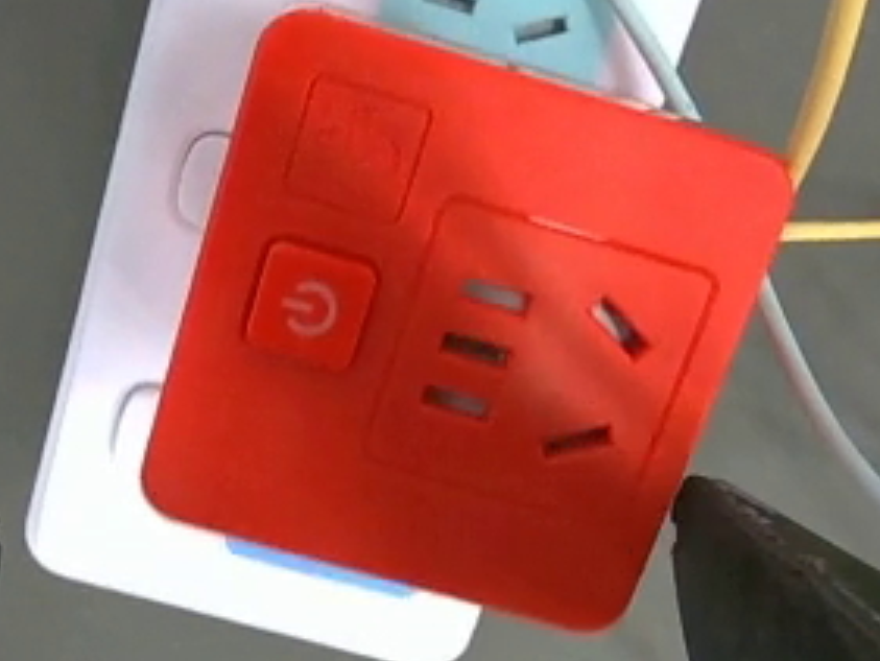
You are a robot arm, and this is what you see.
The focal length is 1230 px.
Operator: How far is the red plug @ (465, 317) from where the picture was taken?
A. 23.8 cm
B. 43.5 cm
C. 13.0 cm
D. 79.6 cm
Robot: C
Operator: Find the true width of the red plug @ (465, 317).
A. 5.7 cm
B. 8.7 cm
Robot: A
